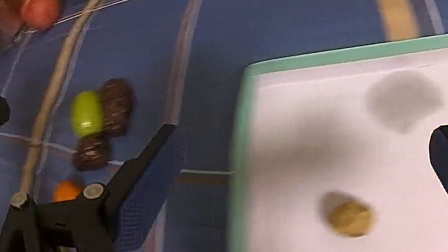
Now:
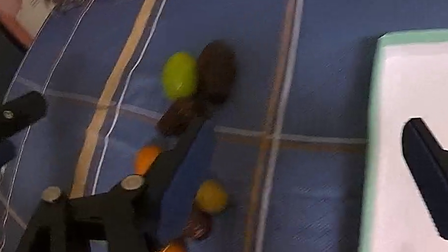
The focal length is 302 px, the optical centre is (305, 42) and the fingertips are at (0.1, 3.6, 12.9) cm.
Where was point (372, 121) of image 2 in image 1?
[233, 157]
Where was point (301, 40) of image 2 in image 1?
[189, 72]
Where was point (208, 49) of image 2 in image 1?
[105, 88]
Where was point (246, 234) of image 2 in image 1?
out of view
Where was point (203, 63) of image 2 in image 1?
[102, 101]
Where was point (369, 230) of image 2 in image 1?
out of view
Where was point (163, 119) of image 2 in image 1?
[77, 156]
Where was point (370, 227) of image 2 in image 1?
out of view
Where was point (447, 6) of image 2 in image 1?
[334, 23]
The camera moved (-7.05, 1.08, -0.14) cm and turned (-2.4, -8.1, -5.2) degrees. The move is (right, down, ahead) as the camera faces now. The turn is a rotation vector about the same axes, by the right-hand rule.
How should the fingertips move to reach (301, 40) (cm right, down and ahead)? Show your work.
In image 1: (189, 72)
Lens distortion: too large to triangulate
Depth ≈ 28.8 cm
Right of the camera = (x − centre x) × depth ÷ focal length = (301 − 305) × 28.8 ÷ 302 = -0.4 cm
Down from the camera = (y − centre y) × depth ÷ focal length = (40 − 42) × 28.8 ÷ 302 = -0.2 cm
From the fingertips = (right, down, depth) − fingertips = (-0.4, -0.2, 28.8) − (0.1, 3.6, 12.9) = (-0.5, -3.8, 15.9) cm
If I closed now, would that point be between the fingertips? no
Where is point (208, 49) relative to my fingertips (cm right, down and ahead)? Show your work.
In image 1: (105, 88)
Lens distortion: too large to triangulate
Depth ≈ 27.3 cm
Right of the camera ≈ -9.2 cm
Down from the camera ≈ 0.6 cm
From the fingertips = (right, down, depth) − fingertips = (-9.2, 0.6, 27.3) − (0.1, 3.6, 12.9) = (-9.3, -3.0, 14.4) cm
If I closed now, would that point be between the fingertips? no
